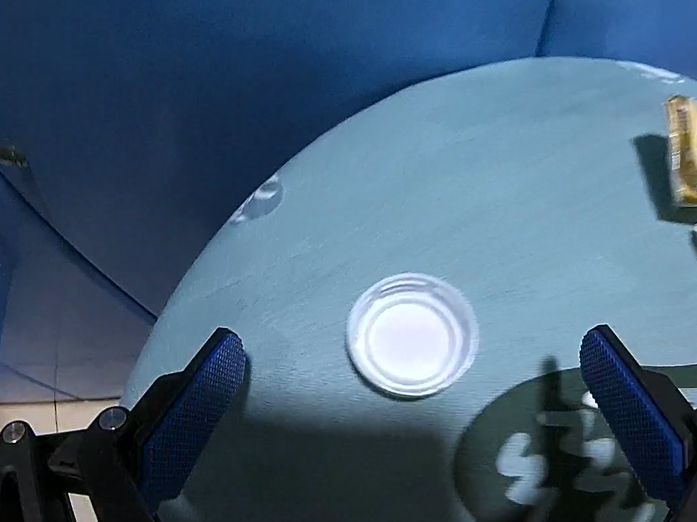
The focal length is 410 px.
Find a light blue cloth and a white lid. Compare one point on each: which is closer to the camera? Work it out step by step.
Light blue cloth: at (518, 182), depth: about 17.4 cm
White lid: at (410, 329), depth: about 13.0 cm
Depths: 13.0 < 17.4
Closer: white lid
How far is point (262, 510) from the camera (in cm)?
9.9
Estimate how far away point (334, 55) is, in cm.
20.2
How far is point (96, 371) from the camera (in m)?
0.45
